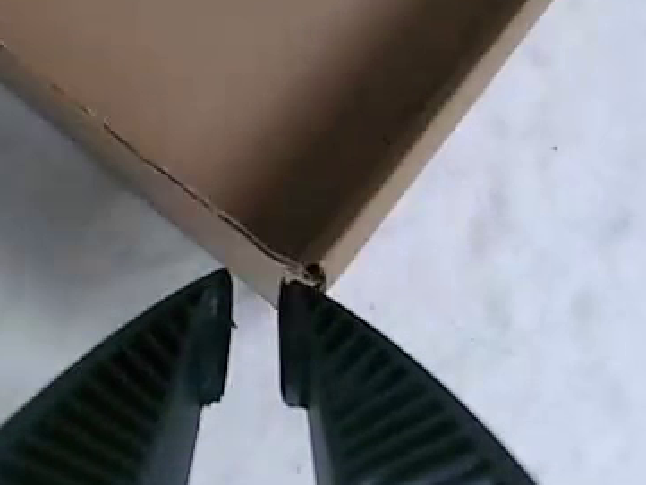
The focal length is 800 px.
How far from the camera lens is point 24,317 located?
0.193m

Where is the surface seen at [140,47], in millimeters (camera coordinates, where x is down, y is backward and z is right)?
(-51, -210, -48)

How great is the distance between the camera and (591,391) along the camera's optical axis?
0.215 metres

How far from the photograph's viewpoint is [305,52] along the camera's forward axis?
0.714 ft

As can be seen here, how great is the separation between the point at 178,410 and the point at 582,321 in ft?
0.453

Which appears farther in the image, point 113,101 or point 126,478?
point 113,101

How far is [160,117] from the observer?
0.207 m

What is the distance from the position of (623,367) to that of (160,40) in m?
0.150

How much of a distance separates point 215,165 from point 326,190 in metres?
0.030

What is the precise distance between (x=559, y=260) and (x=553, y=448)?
4.9 centimetres

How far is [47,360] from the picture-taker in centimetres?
19.2

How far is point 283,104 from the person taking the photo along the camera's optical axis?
0.701ft

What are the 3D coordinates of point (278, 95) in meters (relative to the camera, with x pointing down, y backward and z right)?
(-0.039, -0.214, -0.012)

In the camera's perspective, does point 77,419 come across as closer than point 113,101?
Yes

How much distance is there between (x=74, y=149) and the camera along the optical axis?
0.202 meters

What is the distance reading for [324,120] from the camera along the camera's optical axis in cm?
21.5

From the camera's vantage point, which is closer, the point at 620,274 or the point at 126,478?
the point at 126,478

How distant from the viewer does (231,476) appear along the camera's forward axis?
0.194m

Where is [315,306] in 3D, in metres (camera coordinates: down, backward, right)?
(0.010, -0.131, -0.001)

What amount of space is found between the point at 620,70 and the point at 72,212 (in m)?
0.160

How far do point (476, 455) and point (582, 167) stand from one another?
148mm
